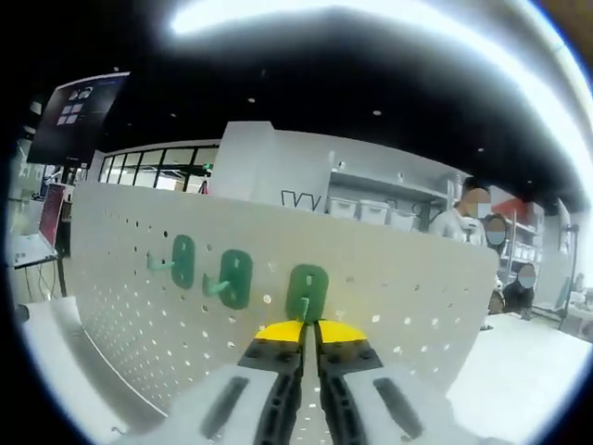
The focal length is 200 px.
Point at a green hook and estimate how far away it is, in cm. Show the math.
Location: (307, 292)
Edge pixels: (287, 289), (325, 296)
Size in pixels = sqrt((325 - 287)^2 + (296 - 289)^2) = 39 px
True size: about 2.6 cm
Distance from the camera = focal length * true size / size in pixels = 200 * 2.6 / 39 = 13.3 cm
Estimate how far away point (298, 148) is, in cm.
267.0
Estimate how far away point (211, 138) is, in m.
3.136
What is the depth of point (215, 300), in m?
0.133
